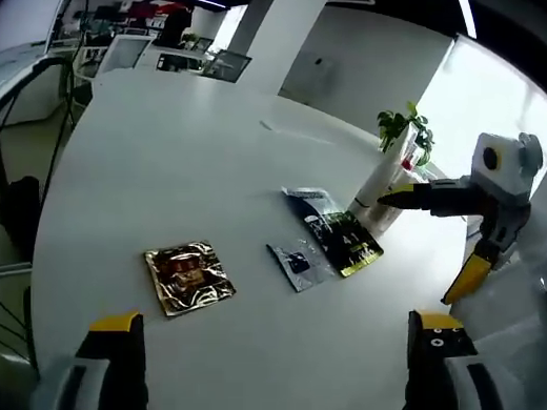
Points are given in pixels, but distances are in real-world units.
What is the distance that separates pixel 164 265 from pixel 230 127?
14.46 inches

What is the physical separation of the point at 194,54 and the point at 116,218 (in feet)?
9.28

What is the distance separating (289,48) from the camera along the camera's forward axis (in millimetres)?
2477

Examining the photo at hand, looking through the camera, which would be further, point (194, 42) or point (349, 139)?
point (194, 42)

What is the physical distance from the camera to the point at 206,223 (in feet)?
0.73

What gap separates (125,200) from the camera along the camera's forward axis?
0.20 metres

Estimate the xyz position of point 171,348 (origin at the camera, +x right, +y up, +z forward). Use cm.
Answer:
(-7.1, -9.8, 11.8)

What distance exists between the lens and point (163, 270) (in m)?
0.16

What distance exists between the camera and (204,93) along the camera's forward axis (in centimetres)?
63.2

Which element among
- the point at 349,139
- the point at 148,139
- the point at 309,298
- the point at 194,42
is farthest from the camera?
the point at 194,42

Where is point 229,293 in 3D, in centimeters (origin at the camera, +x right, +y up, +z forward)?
(-3.7, -7.4, 17.2)

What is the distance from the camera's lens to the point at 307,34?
7.812 ft

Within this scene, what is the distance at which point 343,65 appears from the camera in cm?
269.1

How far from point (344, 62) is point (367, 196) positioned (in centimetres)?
326.9

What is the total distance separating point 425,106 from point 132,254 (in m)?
3.02

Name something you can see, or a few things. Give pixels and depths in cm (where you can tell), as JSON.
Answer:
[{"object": "tall white plastic tube", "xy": [378, 178], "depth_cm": 31.3}, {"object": "small clear sachet", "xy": [299, 262]}, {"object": "gold foil sachet", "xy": [188, 275], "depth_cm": 16.8}, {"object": "large round white table", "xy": [201, 171], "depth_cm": 29.0}, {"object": "flat black-and-green foil sachet", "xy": [343, 238], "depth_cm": 29.7}]

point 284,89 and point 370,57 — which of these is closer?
point 370,57

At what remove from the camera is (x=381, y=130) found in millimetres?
1147
